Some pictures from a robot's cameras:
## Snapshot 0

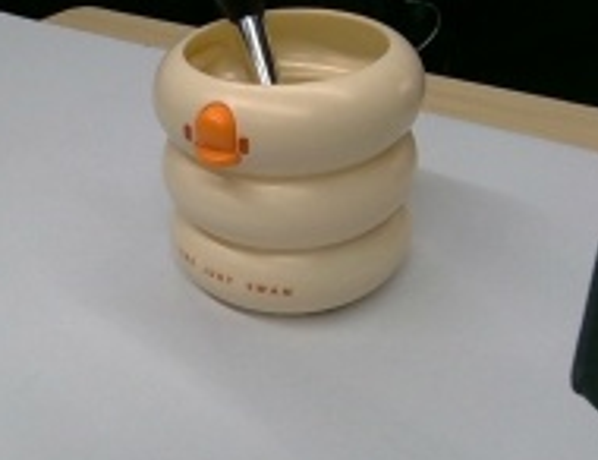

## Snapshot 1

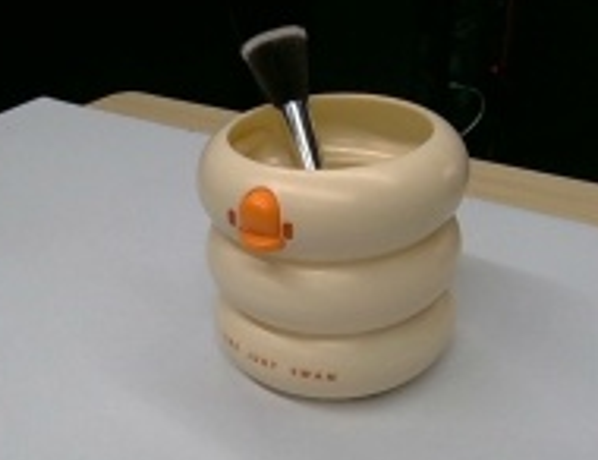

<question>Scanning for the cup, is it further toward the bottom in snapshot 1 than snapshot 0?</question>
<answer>yes</answer>
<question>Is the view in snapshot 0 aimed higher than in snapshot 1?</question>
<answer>no</answer>
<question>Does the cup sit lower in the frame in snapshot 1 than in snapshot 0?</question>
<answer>yes</answer>
